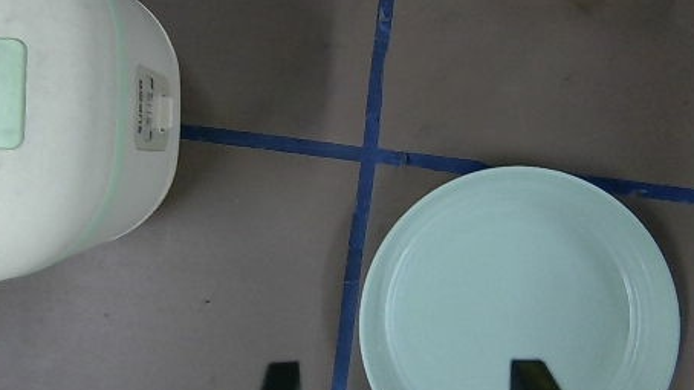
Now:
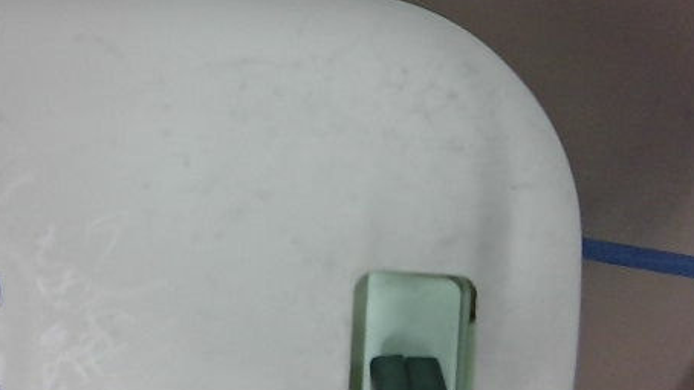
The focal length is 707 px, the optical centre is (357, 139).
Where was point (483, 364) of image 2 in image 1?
[30, 85]
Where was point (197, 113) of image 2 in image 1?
out of view
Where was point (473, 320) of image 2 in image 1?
[26, 63]
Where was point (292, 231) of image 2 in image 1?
out of view
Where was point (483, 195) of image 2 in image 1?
out of view
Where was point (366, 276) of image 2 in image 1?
out of view
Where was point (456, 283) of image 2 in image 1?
[13, 41]
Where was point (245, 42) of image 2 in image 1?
out of view
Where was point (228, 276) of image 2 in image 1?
out of view
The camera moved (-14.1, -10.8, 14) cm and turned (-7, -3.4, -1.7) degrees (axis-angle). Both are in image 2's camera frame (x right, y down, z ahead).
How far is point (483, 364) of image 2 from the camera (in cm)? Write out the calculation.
In image 1: (30, 85)
Lens distortion: small
With the camera's turn undone = (30, 85) rotated by (7, 3.4, 1.7) degrees = (77, -10)
Parallax in x = 77 - 483 = -406 px
Pixels from centre = 77 - 357 = -280 px
Depth = (focal length * move right - pixels from centre * move ahead) / parallax = (707 * (-14.1) - (-280) * 14) / (-406) = (-9968.7 - (-3920)) / (-406) = -6048.7 / (-406) = 14.9 cm
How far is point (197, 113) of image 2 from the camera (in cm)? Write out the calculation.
In image 1: out of view, so can't triangulate
Depth by eye: about 14.6 cm
